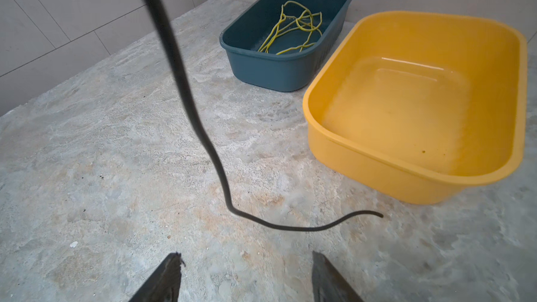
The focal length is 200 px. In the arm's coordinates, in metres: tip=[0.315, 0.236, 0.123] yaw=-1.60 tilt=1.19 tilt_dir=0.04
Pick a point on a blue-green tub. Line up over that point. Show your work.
Blue-green tub: pixel (278, 70)
Spot straight below the gripper: (262, 299)
Error right in the image ~ 0.043 m
Error up in the image ~ 0.243 m
Image right, in the arm's axes = (cos(yaw), sin(yaw)) = (cos(-1.60), sin(-1.60)) = (-0.029, -1.000)
Image up, in the arm's axes = (-sin(yaw), cos(yaw)) = (1.000, -0.029)
Move = error right * image right + error up * image up = 0.043 * (-0.029, -1.000) + 0.243 * (1.000, -0.029) = (0.242, -0.050) m
Goal = tip + move = (0.315, 0.236) + (0.242, -0.050) = (0.557, 0.186) m
Length of the move = sqrt(0.242**2 + (-0.050)**2) = 0.247 m
Lined up before moving (within 0.02 m)? 0.247 >= 0.02, so no
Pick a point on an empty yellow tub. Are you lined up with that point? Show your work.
Empty yellow tub: pixel (308, 111)
Spot straight below the gripper: (262, 299)
Error right in the image ~ 0.061 m
Error up in the image ~ 0.136 m
Image right, in the arm's axes = (cos(yaw), sin(yaw)) = (cos(-1.60), sin(-1.60)) = (-0.029, -1.000)
Image up, in the arm's axes = (-sin(yaw), cos(yaw)) = (1.000, -0.029)
Move = error right * image right + error up * image up = 0.061 * (-0.029, -1.000) + 0.136 * (1.000, -0.029) = (0.134, -0.065) m
Goal = tip + move = (0.315, 0.236) + (0.134, -0.065) = (0.449, 0.171) m
Length of the move = sqrt(0.134**2 + (-0.065)**2) = 0.149 m
Lined up (within 0.02 m)? 0.149 >= 0.02, so no
